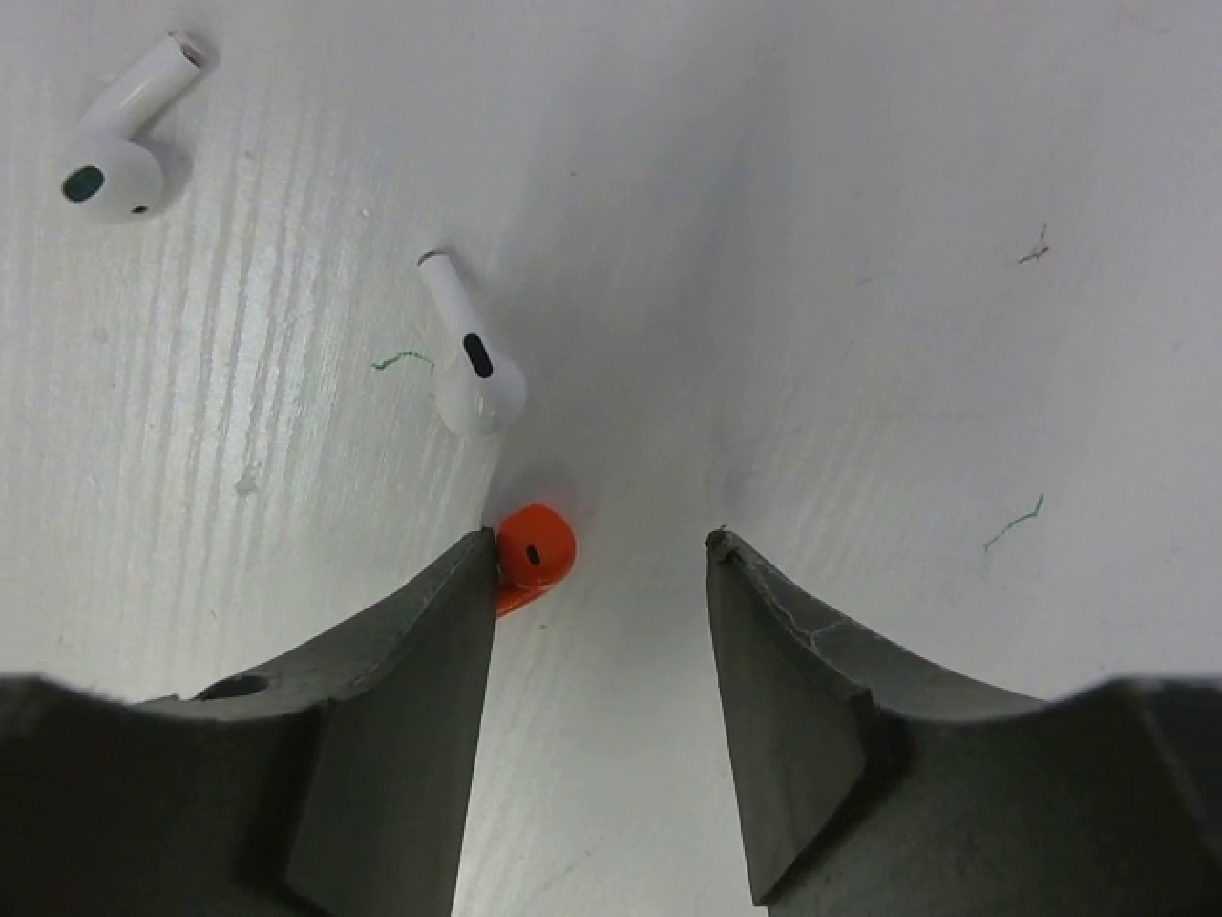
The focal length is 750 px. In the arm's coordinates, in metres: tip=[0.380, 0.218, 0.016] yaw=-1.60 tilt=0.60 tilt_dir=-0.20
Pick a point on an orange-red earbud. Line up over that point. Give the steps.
Orange-red earbud: pixel (537, 543)
Going straight down, the gripper lands at: (599, 534)
Error right in the image ≈ -0.013 m
Error up in the image ≈ 0.000 m
Image right, in the arm's axes = (cos(yaw), sin(yaw)) = (cos(-1.60), sin(-1.60)) = (-0.029, -1.000)
Image up, in the arm's axes = (-sin(yaw), cos(yaw)) = (1.000, -0.029)
Move = error right · image right + error up · image up = -0.013 · (-0.029, -1.000) + 0.000 · (1.000, -0.029) = (0.000, 0.013) m
Target = tip + move = (0.380, 0.218) + (0.000, 0.013) = (0.380, 0.231) m
Length of the move = √(0.000² + 0.013²) = 0.013 m
Lined up already (within 0.02 m)? 0.013 < 0.02, so yes
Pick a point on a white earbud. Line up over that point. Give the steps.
White earbud: pixel (111, 182)
Going straight down, the gripper lands at: (599, 534)
Error right in the image ≈ -0.075 m
Error up in the image ≈ 0.067 m
Image right, in the arm's axes = (cos(yaw), sin(yaw)) = (cos(-1.60), sin(-1.60)) = (-0.029, -1.000)
Image up, in the arm's axes = (-sin(yaw), cos(yaw)) = (1.000, -0.029)
Move = error right · image right + error up · image up = -0.075 · (-0.029, -1.000) + 0.067 · (1.000, -0.029) = (0.069, 0.073) m
Target = tip + move = (0.380, 0.218) + (0.069, 0.073) = (0.449, 0.291) m
Length of the move = √(0.069² + 0.073²) = 0.100 m
Lined up already (within 0.02 m)? 0.100 ≥ 0.02, so no
